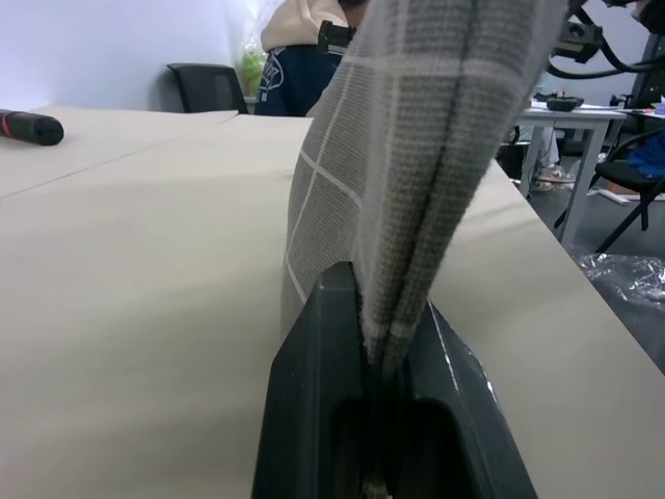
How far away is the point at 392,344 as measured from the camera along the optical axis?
0.063 metres

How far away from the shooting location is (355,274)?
0.273 ft

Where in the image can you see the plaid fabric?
(415, 134)

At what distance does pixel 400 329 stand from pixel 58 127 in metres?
0.526

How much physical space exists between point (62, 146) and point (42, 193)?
177 mm

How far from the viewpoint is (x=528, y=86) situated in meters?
0.062

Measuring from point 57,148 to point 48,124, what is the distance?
0.027 meters

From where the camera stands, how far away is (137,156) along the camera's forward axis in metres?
0.452

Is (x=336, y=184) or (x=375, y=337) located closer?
(x=375, y=337)

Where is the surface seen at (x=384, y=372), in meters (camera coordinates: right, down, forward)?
(0.008, 0.019, 0.064)

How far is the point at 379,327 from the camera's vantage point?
6.3 cm

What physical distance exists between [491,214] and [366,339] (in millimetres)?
281

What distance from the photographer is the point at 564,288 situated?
0.218 m

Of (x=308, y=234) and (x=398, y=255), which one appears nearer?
(x=398, y=255)

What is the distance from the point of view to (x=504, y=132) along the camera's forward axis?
0.061m

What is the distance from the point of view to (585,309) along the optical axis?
20.0 centimetres

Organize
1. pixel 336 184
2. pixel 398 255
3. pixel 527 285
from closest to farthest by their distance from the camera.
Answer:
pixel 398 255, pixel 336 184, pixel 527 285

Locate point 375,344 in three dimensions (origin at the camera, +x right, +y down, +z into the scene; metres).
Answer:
(0.007, 0.015, 0.063)
